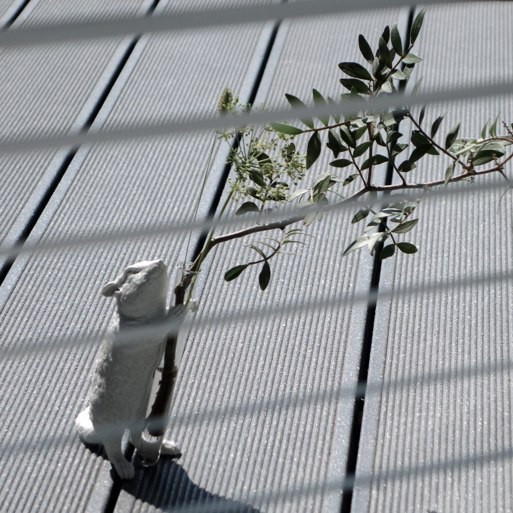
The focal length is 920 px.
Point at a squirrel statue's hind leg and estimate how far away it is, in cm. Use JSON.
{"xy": [118, 456], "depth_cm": 60.5}
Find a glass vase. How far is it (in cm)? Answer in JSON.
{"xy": [191, 305], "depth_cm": 57.2}
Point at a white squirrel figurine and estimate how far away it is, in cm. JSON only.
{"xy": [127, 364], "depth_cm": 57.4}
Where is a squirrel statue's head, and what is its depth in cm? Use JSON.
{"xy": [140, 290], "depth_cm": 56.0}
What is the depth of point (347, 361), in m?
0.687
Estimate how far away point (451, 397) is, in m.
0.669
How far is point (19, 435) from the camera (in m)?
0.638
